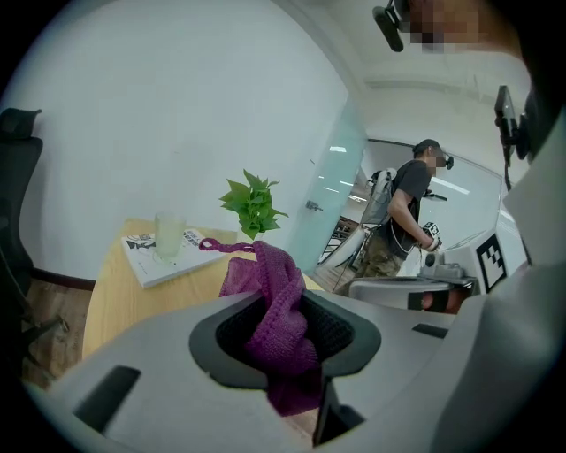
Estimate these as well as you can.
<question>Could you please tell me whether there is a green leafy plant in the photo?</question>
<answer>Yes, there is a green leafy plant in the photo.</answer>
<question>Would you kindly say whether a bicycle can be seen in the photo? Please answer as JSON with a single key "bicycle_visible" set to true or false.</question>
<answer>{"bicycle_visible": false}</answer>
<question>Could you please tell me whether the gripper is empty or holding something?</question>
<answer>The gripper is holding a piece of purple fabric.</answer>
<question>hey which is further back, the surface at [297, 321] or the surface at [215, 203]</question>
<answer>The surface at [215, 203].</answer>
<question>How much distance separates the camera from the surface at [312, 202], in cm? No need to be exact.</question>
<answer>128 cm.</answer>
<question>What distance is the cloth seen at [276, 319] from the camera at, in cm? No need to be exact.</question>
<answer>7 cm.</answer>
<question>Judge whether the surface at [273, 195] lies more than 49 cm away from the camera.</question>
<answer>Yes.</answer>
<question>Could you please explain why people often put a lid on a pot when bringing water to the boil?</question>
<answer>A lid keeps heat and steam in, so the water boils faster and uses less energy.</answer>
